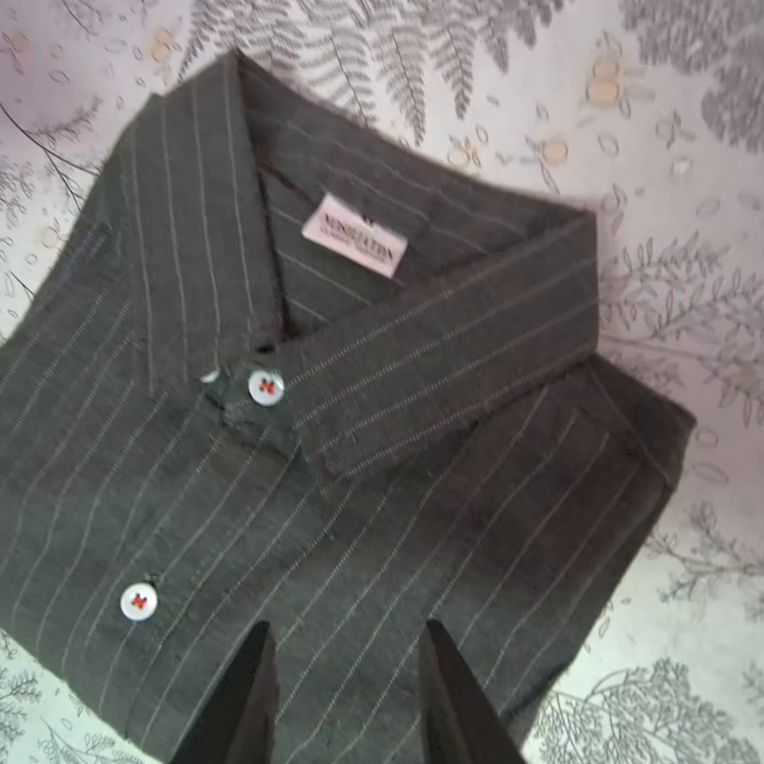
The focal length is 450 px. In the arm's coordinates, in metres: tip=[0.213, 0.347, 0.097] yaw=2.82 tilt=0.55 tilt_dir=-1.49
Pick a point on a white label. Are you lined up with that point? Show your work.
White label: at (355, 237)
Where the gripper would land: (379, 566)
Gap right in the picture ~ -0.008 m
Gap up in the picture ~ 0.103 m
Picture right, in the arm's axes = (cos(yaw), sin(yaw)) = (cos(2.82), sin(2.82)) = (-0.949, 0.316)
Picture up, in the arm's axes = (-sin(yaw), cos(yaw)) = (-0.316, -0.949)
Move = gap right * picture right + gap up * picture up = -0.008 * (-0.949, 0.316) + 0.103 * (-0.316, -0.949) = (-0.025, -0.100) m
New position = tip + move = (0.213, 0.347) + (-0.025, -0.100) = (0.188, 0.247) m
Distance to move = sqrt((-0.025)**2 + (-0.100)**2) = 0.103 m
Lined up (within 0.02 m)? 0.103 >= 0.02, so no
